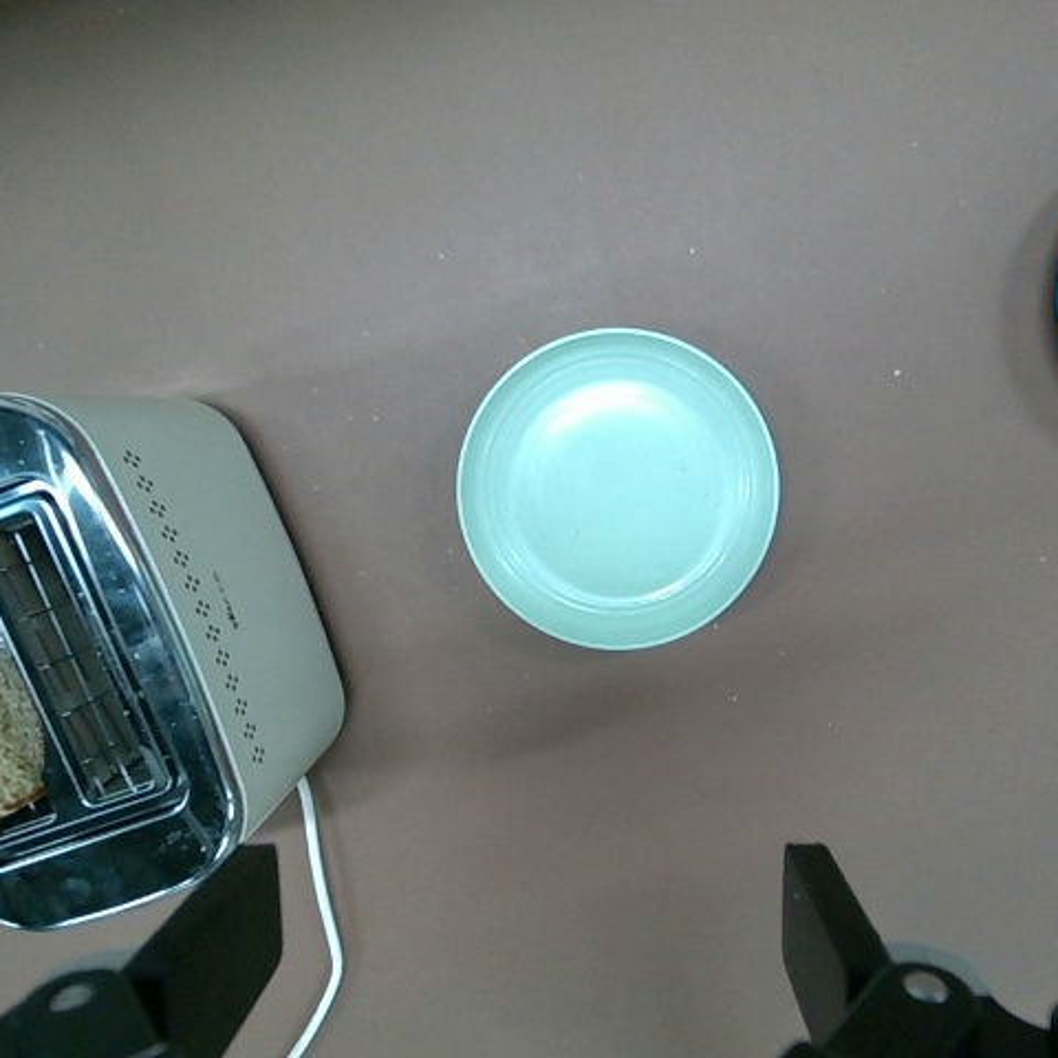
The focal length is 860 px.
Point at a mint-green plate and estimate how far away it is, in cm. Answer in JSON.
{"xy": [618, 461], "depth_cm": 54.3}
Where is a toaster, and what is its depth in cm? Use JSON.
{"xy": [109, 538], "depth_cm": 37.9}
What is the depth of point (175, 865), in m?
0.403
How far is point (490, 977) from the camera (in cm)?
60.7
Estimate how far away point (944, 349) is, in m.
0.532
